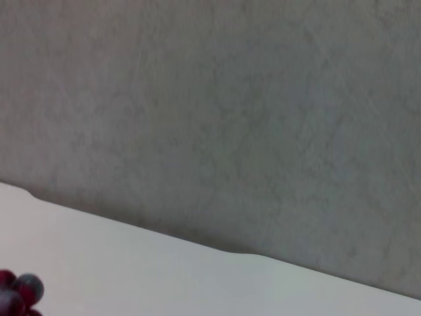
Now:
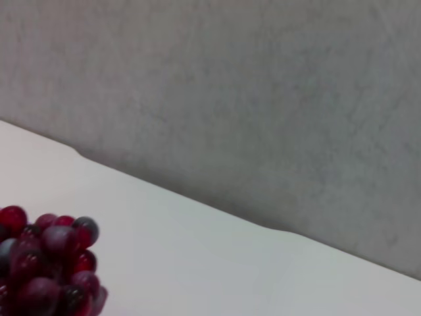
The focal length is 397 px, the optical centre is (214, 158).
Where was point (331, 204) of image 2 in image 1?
[288, 222]
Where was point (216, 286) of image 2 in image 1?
out of view
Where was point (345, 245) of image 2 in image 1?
[306, 261]
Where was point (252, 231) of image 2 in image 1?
[215, 257]
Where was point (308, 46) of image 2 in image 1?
[251, 73]
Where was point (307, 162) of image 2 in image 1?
[262, 184]
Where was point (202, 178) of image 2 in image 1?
[161, 208]
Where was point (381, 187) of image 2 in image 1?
[333, 202]
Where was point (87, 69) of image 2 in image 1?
[33, 108]
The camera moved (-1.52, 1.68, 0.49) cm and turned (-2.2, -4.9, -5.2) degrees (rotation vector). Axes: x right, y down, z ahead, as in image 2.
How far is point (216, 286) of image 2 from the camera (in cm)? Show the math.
Match in image 1: out of view, so can't triangulate
Depth by eye ≈ 39.7 cm
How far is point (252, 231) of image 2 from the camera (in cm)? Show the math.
Match in image 1: (215, 257)
Lens distortion: small
Corrected for the turn = (215, 257) rotated by (2.2, 4.9, 5.2) degrees = (241, 242)
Parallax in x = 241 - 252 = -11 px
Pixels from centre = 241 - 214 = 27 px
Depth = (focal length * move right - pixels from centre * move ahead) / parallax = (397 * (-1.52) - 27 * 0.49) / (-11) = (-603.44 - 13.23) / (-11) = -616.67 / (-11) = 56.1 cm
